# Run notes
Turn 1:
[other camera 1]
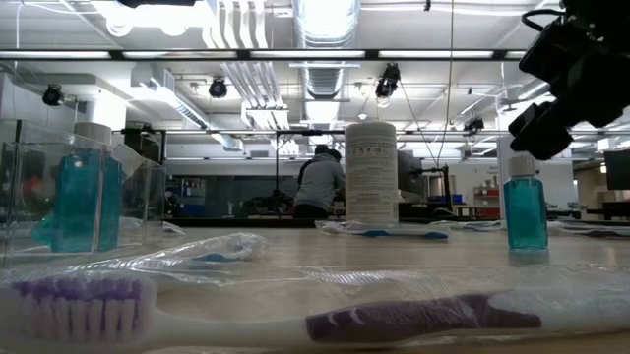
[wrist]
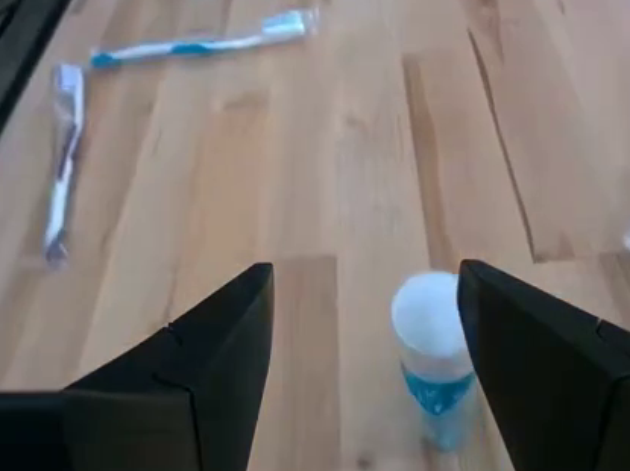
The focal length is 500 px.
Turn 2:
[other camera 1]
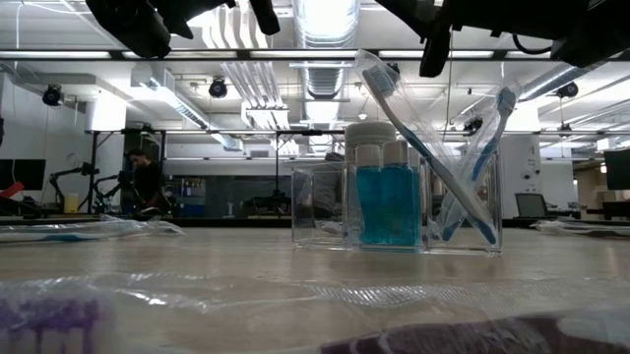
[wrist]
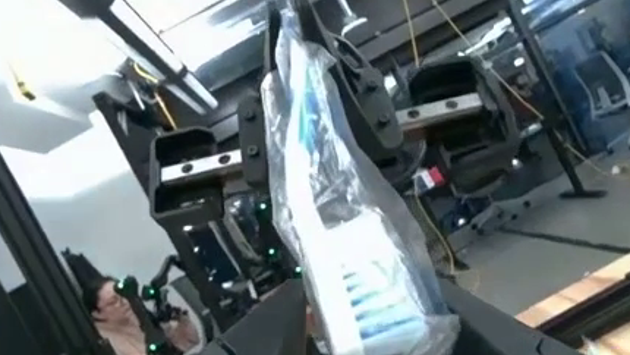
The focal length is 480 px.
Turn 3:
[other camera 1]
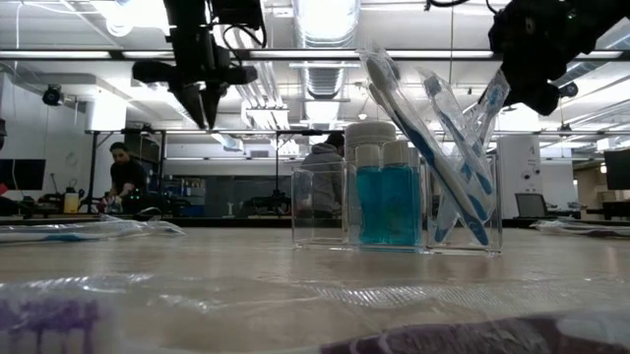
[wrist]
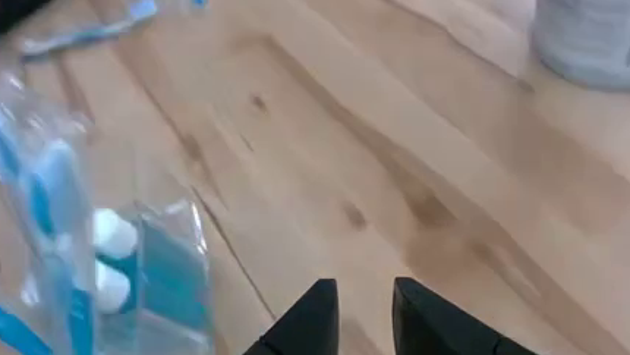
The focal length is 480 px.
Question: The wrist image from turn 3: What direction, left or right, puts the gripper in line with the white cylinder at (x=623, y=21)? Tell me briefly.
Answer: Right!

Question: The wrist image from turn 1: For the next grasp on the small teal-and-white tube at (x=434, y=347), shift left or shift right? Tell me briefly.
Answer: My answer: right.

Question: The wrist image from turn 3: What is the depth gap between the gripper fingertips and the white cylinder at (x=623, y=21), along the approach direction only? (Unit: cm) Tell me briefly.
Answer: Around 18 cm to go.

